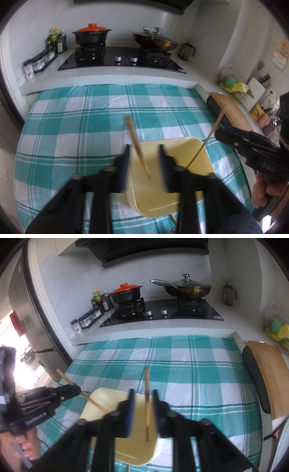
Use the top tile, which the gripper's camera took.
> checking depth order, the black hob at column 119, row 59 or the pale yellow container at column 182, row 144 nearer the camera?
The pale yellow container.
> Let me know how far beyond the red-lidded pot at column 92, row 36 pixel column 194, row 42 sits along the viewing direction.
0.334 meters.
> What's the camera depth reading for pixel column 56, row 103?
0.345 meters.
> When you look at this picture and think about how far things are from the camera, which would you say is nearer, pixel column 81, row 53 or pixel column 54, row 81?
Pixel column 54, row 81.
> how far is it the black hob at column 119, row 59 to the pale yellow container at column 182, row 144
0.518 meters.
> Camera distance of pixel column 174, row 92?
0.545 meters.
